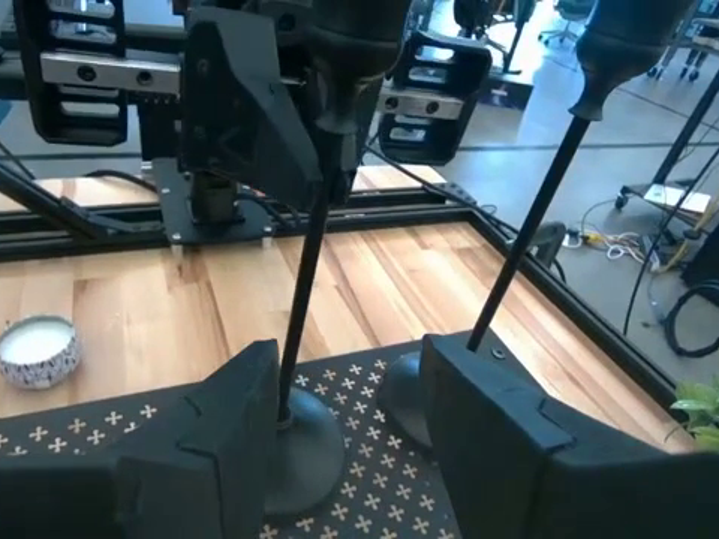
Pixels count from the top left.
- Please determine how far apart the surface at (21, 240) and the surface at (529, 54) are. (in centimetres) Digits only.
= 500.3
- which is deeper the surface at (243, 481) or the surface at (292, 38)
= surface at (292, 38)
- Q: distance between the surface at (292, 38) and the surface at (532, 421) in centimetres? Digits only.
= 16.8
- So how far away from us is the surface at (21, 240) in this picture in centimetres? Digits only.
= 48.6
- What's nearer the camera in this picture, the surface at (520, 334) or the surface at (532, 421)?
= surface at (532, 421)
